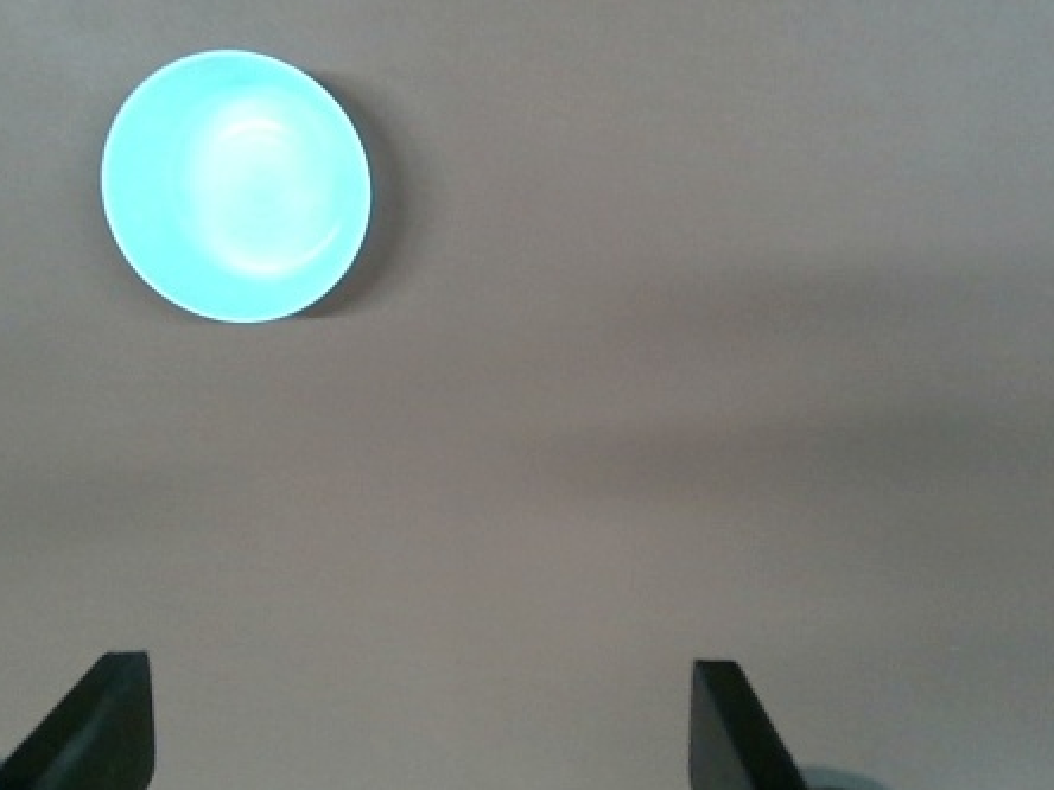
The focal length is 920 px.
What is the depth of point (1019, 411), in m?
0.468
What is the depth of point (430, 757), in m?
0.515
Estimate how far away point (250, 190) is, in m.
0.440
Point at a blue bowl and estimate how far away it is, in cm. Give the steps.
Location: (233, 181)
Endpoints: (236, 51), (236, 321)
Apparent size = 321 - 51 = 270 px
Actual size ≈ 12.2 cm
Distance from the camera = focal length * actual size / apparent size = 920 * 12.2 / 270 = 41.6 cm
